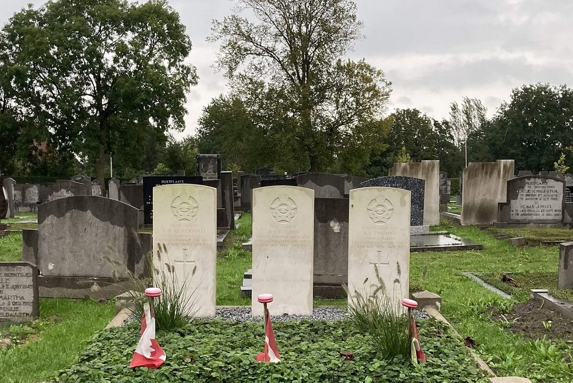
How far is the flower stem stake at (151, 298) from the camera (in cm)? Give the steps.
Edge pixels: (152, 287), (152, 317)
Physical span: about 26.0 cm
Span in pixels = 317 - 287 = 30 px
Focal length: about 520 px
Distance from the camera = focal length * physical span / span in pixels = 520 * 26.0 / 30 = 450.7 cm
